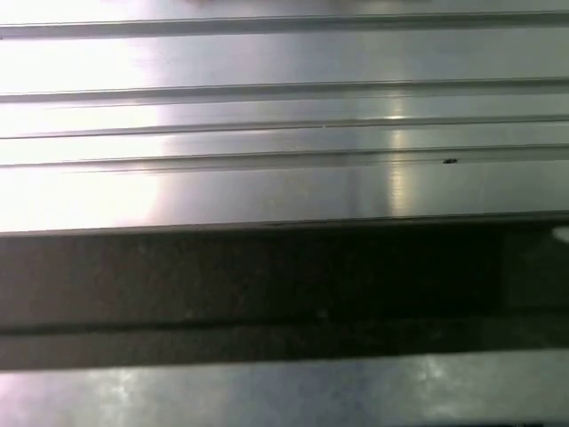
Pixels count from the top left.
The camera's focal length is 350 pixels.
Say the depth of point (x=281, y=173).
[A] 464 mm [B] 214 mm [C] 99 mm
[B]
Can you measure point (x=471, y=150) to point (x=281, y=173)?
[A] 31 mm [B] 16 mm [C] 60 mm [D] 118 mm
[D]
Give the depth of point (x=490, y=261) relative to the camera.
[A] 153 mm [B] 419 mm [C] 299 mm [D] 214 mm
[D]
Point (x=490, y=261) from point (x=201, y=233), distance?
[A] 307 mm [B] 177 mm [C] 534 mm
[B]
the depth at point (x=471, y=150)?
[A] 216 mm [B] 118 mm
[A]
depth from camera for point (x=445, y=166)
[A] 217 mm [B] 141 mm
[A]
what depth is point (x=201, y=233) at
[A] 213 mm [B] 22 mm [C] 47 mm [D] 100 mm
[A]
